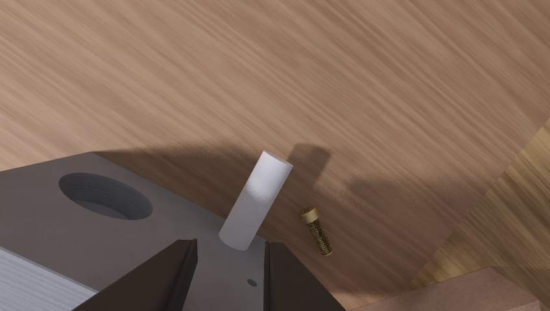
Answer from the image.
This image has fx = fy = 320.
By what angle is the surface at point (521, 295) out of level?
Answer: About 90 deg
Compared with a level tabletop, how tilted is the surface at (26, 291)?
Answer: About 0 deg
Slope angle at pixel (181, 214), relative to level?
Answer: About 90 deg
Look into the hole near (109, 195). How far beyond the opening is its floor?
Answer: About 16 millimetres
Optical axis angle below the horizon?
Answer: About 82 deg
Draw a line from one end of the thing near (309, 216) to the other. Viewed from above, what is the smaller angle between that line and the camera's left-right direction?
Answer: About 64 deg
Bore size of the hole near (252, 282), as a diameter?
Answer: About 5 millimetres
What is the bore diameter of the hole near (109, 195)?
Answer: About 43 millimetres
